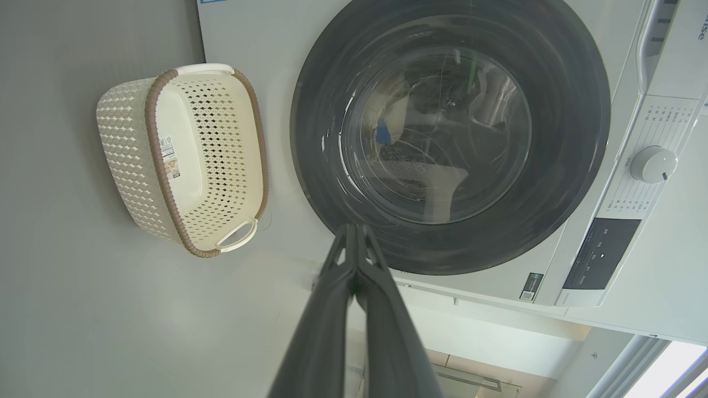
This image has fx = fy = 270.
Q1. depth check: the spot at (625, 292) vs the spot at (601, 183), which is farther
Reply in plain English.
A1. the spot at (625, 292)

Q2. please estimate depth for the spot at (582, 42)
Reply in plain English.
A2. Maybe 32.5 cm.

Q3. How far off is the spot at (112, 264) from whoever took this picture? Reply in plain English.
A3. It's 42.9 cm away.

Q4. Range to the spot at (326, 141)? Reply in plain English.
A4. Close to 47.7 cm.

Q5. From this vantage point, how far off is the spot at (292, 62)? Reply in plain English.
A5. Around 44.9 cm.

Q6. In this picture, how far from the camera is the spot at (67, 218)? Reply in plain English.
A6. It's about 36.3 cm away.

